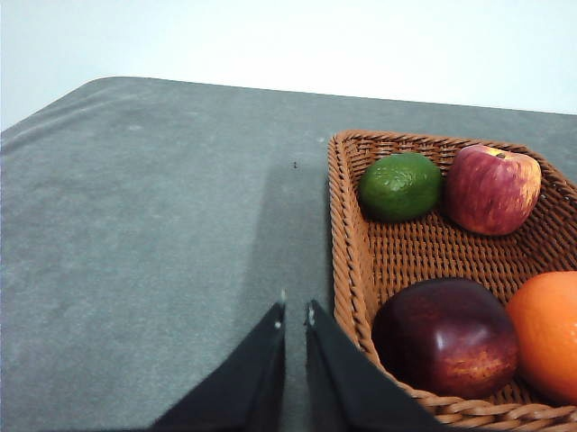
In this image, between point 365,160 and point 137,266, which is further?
point 365,160

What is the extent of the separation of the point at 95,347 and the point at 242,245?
132 mm

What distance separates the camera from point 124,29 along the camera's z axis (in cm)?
68.0

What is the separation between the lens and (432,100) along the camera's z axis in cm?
72.2

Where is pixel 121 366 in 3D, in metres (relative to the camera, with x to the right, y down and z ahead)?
(-0.102, 0.087, 0.236)

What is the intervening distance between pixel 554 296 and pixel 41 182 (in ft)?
1.43

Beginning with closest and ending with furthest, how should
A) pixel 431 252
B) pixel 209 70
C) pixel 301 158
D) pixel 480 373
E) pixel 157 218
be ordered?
pixel 480 373
pixel 431 252
pixel 157 218
pixel 301 158
pixel 209 70

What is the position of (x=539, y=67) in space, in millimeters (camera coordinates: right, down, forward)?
(398, -246, 684)

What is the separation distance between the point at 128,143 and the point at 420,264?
0.37 m

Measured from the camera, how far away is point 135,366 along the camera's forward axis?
0.776 feet

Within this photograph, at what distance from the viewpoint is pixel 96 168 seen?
17.01 inches

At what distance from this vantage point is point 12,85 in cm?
73.6

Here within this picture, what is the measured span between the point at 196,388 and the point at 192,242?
0.878 ft

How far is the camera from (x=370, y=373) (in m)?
0.08

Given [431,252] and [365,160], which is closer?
[431,252]

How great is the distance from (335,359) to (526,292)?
0.18m

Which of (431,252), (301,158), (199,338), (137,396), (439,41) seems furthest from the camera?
(439,41)

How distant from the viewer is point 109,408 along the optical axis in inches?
8.45

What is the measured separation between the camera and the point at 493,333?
0.624ft

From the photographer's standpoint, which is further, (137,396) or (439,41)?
(439,41)

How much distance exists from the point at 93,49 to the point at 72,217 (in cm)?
47.2

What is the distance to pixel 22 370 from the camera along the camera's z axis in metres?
0.23

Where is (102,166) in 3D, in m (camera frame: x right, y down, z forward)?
(-0.211, -0.053, 0.439)
